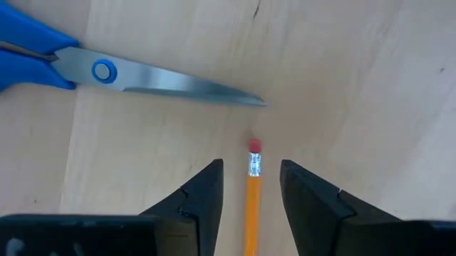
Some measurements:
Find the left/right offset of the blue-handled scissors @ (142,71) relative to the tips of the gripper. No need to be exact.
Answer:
5 cm to the left
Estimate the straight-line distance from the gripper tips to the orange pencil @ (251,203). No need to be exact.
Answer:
3 cm
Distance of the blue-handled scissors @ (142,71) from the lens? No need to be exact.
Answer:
11 cm
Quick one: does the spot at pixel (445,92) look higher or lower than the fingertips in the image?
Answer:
higher
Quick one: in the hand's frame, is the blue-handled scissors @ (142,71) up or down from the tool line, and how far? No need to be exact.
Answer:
4 cm up
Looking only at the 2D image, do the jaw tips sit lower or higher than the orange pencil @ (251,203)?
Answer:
higher
